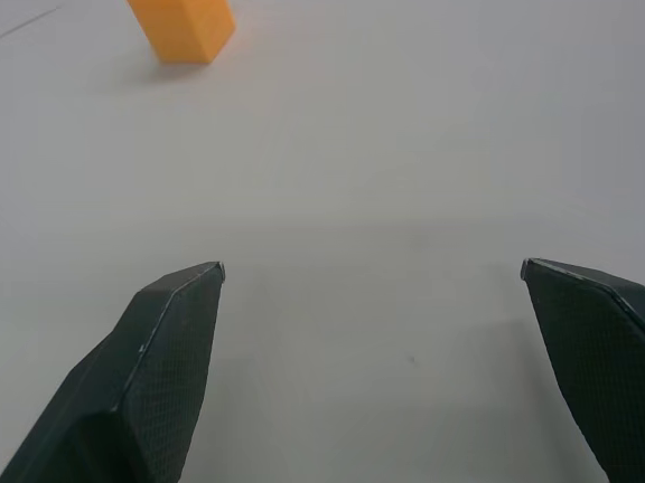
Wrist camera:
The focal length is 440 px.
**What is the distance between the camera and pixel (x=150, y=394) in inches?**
2.5

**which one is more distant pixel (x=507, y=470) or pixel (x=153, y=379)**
pixel (x=507, y=470)

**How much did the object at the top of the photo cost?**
The photo can't show its price.

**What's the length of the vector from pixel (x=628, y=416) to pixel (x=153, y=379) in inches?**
2.8

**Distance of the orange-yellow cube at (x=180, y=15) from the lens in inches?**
7.8

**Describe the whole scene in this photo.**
Two dark, textured gripper jaws reach in from the lower left and lower right over a plain, pale grey surface. An orange block sits near the top left, partly cut off by the edge of the photo. The rest of the surface is mostly bare, with a few faint marks and soft shadows.

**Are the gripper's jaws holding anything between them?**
No, the space between them is empty.

